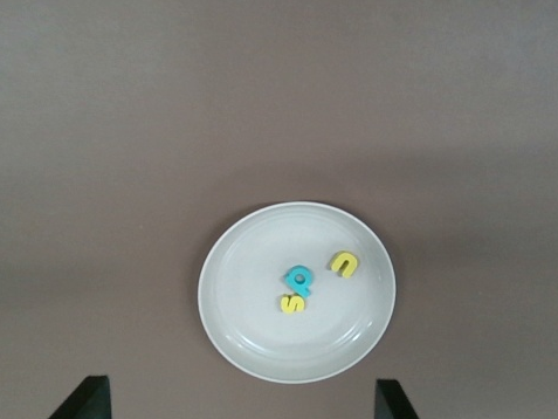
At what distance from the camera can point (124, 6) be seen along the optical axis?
1.319 ft

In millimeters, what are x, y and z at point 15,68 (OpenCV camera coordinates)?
(-238, -127, 409)

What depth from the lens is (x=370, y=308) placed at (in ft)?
1.558

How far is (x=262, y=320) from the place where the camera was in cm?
47.8

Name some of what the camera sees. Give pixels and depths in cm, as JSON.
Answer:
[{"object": "beige plate", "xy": [250, 332], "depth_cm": 48.0}]

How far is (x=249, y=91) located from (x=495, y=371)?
41.3 cm

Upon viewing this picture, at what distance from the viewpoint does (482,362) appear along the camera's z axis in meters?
0.508

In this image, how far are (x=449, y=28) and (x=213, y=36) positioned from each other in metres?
0.217

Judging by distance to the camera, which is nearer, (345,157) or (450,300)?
(345,157)

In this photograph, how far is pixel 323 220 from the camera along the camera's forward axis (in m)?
0.453

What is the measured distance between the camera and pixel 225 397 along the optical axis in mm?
501

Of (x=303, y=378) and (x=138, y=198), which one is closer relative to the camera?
(x=138, y=198)

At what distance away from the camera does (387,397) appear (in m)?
0.131

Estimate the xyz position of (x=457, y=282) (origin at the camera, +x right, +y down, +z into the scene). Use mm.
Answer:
(192, 79, 483)

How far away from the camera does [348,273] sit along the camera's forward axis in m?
0.464

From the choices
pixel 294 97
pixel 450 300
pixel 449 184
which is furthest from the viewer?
pixel 450 300

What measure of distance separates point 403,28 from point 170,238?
11.74 inches

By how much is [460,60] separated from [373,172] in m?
0.131
